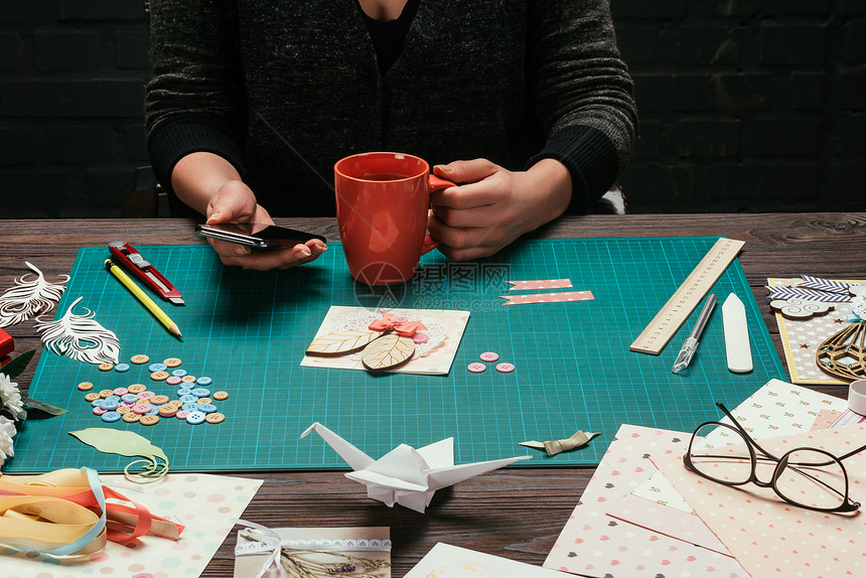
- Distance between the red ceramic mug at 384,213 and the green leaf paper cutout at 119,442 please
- 31.7 cm
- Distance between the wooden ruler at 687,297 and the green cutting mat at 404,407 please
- 30.0 cm
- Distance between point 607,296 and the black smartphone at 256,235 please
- 32.2 cm
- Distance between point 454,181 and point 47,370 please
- 40.4 cm
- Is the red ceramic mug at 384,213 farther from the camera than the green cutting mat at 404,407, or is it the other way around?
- the red ceramic mug
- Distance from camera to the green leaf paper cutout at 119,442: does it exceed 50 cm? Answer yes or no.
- yes
